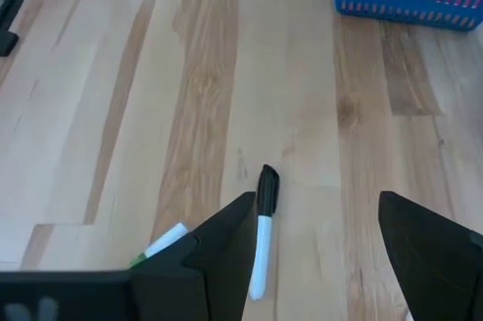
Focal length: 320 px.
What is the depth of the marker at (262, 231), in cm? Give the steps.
True span ≈ 8.6 cm
Edges: (254, 299), (270, 167)
Span in pixels = √((270 − 254)² + (299 − 167)²) = 133 px
Distance from the camera = focal length × true span / span in pixels = 320 × 8.6 / 133 = 20.7 cm
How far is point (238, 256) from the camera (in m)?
0.079
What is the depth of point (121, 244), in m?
0.218
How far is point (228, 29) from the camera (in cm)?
29.9
